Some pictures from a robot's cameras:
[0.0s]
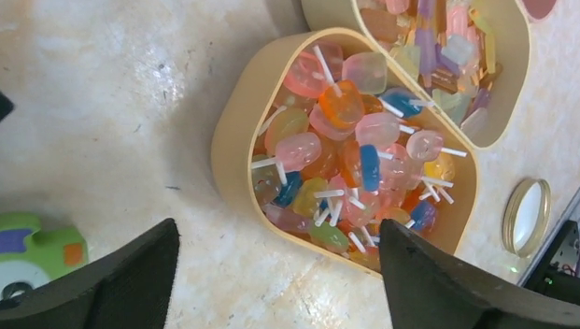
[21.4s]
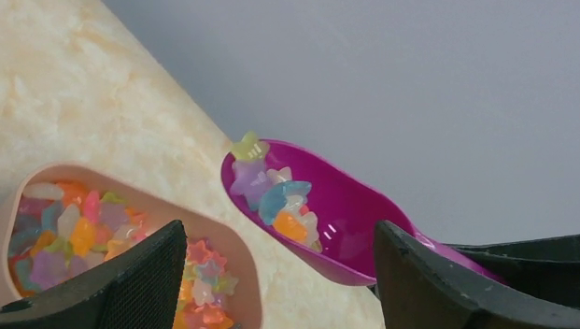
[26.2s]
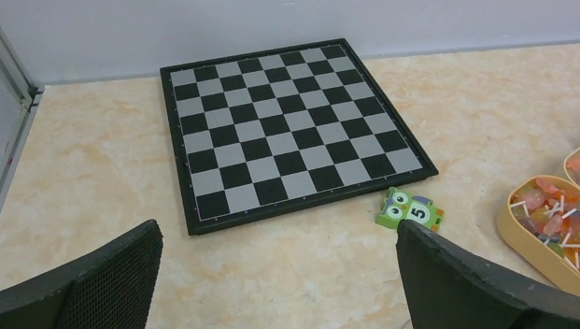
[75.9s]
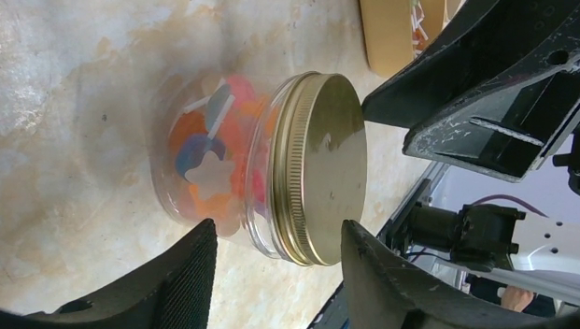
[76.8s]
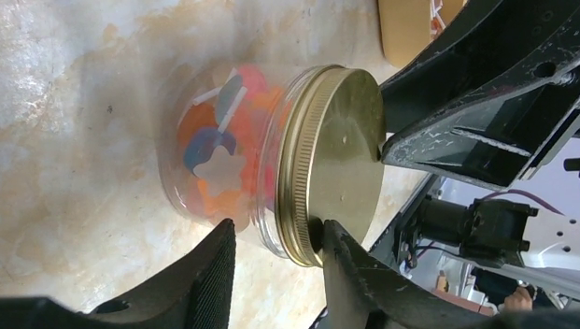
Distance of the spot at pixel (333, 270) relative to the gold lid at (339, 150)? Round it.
0.06 m

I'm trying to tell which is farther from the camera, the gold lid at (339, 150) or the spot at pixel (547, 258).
The spot at pixel (547, 258)

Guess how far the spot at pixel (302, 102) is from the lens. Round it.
0.15 m

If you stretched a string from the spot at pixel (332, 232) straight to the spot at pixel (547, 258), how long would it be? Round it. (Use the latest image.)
0.47 m

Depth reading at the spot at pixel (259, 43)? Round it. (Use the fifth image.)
0.21 m

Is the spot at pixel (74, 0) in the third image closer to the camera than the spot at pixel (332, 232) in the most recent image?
No

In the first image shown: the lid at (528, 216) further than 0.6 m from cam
No

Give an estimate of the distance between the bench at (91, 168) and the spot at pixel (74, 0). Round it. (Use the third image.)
0.26 m

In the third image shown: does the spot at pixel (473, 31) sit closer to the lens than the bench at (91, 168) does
No

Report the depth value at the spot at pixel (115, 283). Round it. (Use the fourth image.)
0.09 m

